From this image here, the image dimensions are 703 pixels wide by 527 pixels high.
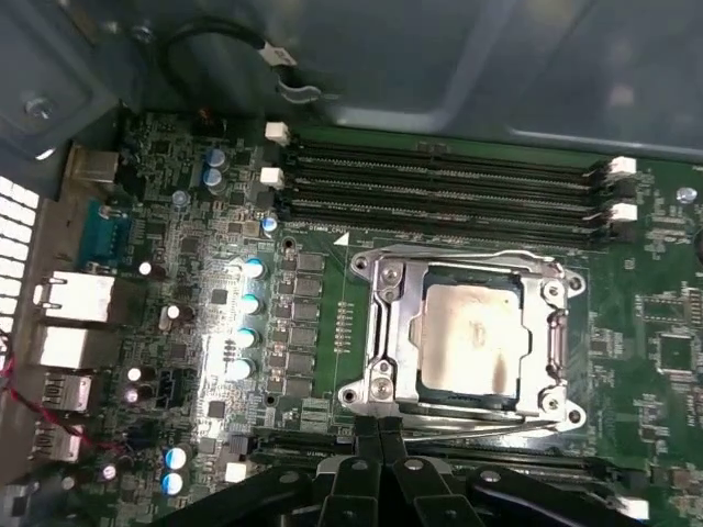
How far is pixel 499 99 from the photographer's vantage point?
0.171 m

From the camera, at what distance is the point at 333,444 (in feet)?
0.563

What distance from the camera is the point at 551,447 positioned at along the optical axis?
177 mm

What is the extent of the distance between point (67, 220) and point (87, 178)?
1.8 centimetres

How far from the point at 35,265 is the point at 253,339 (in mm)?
81

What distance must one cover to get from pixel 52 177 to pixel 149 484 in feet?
0.405

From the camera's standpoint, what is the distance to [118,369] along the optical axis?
0.177m

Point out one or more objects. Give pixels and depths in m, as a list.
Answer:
- thin lever (500, 429): 0.176 m
- cpu cover (555, 328): 0.181 m

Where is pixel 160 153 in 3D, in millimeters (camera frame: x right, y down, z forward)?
(-84, -52, 195)

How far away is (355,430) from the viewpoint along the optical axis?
142mm

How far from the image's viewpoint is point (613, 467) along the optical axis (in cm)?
16.9

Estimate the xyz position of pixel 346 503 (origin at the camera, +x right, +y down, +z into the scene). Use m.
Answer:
(0.000, 0.050, 0.092)

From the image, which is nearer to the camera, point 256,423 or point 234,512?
point 234,512

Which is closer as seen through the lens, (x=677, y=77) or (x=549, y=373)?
(x=677, y=77)

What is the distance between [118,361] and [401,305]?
0.390 feet

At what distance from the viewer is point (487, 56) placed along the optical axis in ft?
0.486

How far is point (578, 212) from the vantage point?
0.628 feet

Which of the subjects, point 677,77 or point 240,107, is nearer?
point 677,77
